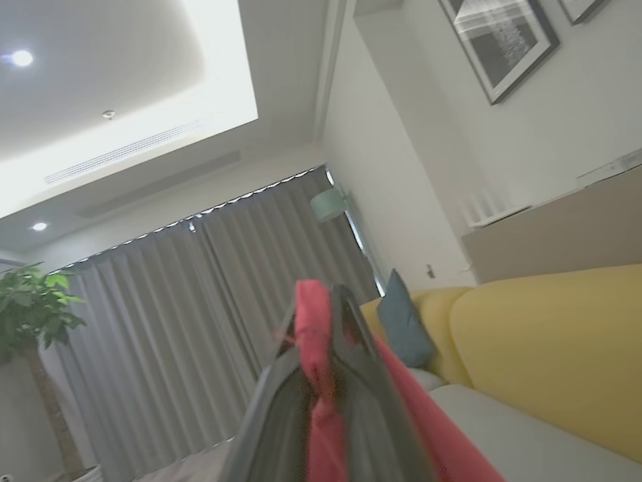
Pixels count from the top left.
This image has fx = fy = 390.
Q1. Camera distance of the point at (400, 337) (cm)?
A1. 197 cm.

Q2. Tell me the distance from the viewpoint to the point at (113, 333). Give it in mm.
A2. 3576 mm or so.

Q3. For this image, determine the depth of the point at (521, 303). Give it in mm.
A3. 1121 mm, roughly.

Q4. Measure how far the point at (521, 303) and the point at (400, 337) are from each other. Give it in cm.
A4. Close to 92 cm.

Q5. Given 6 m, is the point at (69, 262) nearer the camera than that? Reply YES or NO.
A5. YES

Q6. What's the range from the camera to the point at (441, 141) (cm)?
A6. Roughly 201 cm from the viewpoint.

